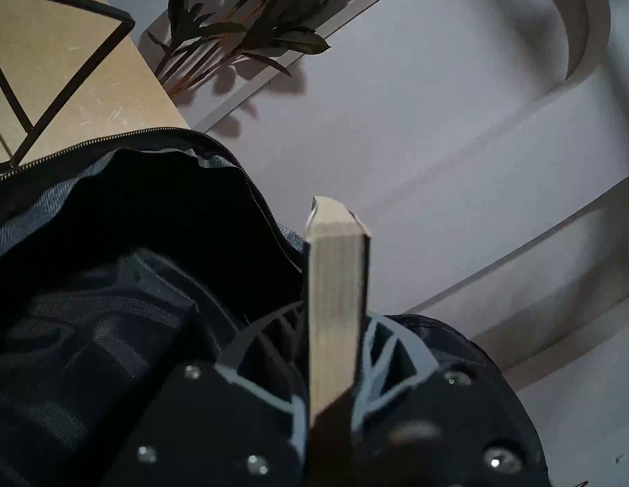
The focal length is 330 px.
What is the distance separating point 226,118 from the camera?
1.609 metres

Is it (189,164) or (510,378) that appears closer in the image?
(189,164)

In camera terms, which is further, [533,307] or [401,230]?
[533,307]

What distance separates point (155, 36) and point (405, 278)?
1.592m

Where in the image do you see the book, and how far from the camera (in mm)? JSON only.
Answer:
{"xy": [336, 303], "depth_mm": 80}

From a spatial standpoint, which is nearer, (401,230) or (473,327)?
(401,230)

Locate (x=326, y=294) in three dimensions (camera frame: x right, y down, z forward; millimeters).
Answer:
(3, 12, 80)

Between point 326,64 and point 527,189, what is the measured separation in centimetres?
107.4

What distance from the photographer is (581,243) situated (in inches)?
61.08

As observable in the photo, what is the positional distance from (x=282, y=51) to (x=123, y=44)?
39.88 inches

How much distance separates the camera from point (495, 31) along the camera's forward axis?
1.286m

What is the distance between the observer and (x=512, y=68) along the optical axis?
132.8 cm

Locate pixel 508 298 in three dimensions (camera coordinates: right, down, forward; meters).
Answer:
(1.055, 0.312, 1.710)

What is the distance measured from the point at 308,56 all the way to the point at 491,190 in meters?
1.037

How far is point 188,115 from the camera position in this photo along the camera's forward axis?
1438mm

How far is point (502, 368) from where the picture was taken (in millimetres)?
1859

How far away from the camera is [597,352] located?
5.014 ft

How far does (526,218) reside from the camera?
137.1 centimetres
